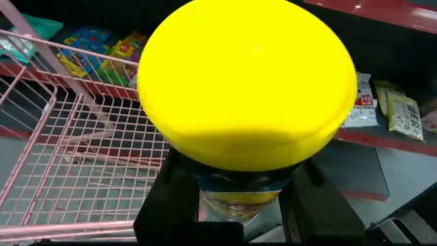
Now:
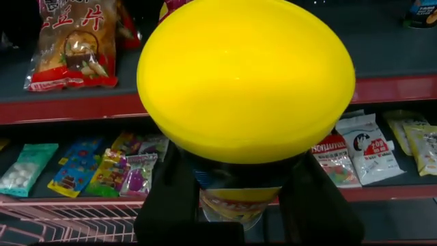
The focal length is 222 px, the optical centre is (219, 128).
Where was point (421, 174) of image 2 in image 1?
[390, 129]
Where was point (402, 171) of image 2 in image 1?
[377, 124]
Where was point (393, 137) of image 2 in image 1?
[377, 99]
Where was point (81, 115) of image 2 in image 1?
out of view
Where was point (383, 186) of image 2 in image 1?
[361, 131]
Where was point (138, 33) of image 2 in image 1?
out of view
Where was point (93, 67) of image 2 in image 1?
out of view
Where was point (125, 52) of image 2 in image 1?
out of view
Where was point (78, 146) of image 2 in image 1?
[87, 31]
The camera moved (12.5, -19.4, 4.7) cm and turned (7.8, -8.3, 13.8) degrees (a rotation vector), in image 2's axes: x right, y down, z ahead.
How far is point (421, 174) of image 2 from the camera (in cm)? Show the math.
Match in image 1: (390, 129)
Lens distortion: small
Corrected for the turn = (390, 129) rotated by (-7.8, 8.3, -13.8) degrees = (445, 111)
Disparity in y = 111 - 174 = -63 px
Pixels from centre = 111 - 128 = -17 px
Depth = (focal length * move down - pixels from centre * move ahead) / disparity = (222 * (-19.4) - (-17) * 4.7) / (-63) = (-4306.8 - (-79.9)) / (-63) = -4226.9 / (-63) = 67.1 cm
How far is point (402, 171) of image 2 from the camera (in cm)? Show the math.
Match in image 1: (377, 124)
Lens distortion: small
Corrected for the turn = (377, 124) rotated by (-7.8, 8.3, -13.8) degrees = (427, 109)
Disparity in y = 109 - 171 = -62 px
Pixels from centre = 109 - 128 = -19 px
Depth = (focal length * move down - pixels from centre * move ahead) / disparity = (222 * (-19.4) - (-19) * 4.7) / (-62) = (-4306.8 - (-89.3)) / (-62) = -4217.5 / (-62) = 68.0 cm
